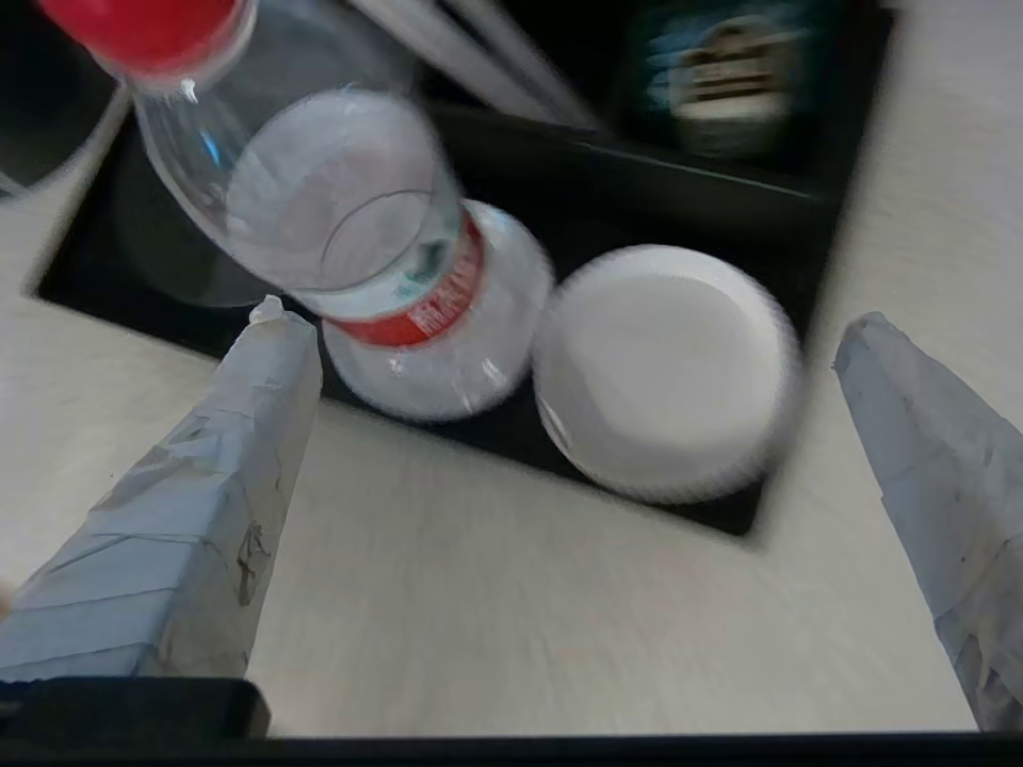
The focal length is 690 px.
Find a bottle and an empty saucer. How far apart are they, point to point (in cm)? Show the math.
Bottle: pixel (352, 212), depth: about 16.7 cm
Empty saucer: pixel (665, 366), depth: about 24.7 cm
Gap in the image plane: about 9.9 cm
Depth gap = 24.7 - 16.7 = 8.0 cm
Straight-line distance = sqrt(gap in the image plane^2 + depth gap^2) = sqrt(9.9^2 + 8.0^2) = 12.7 cm
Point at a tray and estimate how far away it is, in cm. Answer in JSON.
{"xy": [514, 442], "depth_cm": 26.2}
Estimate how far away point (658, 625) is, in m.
0.242
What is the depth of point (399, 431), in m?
0.273
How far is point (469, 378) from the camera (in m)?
0.258
